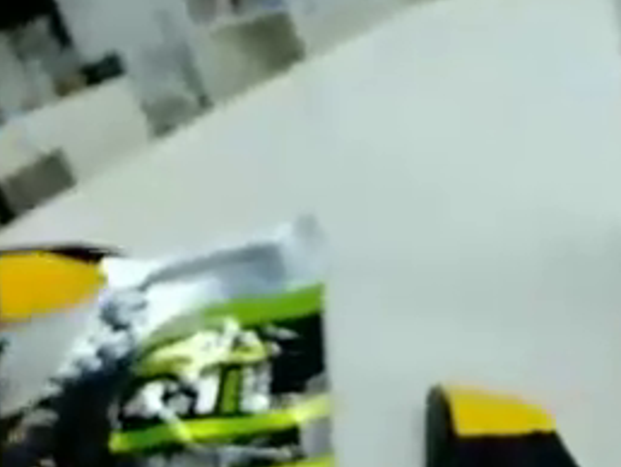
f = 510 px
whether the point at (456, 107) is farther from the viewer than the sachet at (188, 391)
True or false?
True

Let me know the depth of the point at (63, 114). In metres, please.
1.829m or so.

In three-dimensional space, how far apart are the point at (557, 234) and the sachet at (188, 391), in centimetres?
I get 14.7cm.

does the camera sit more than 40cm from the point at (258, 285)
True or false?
False

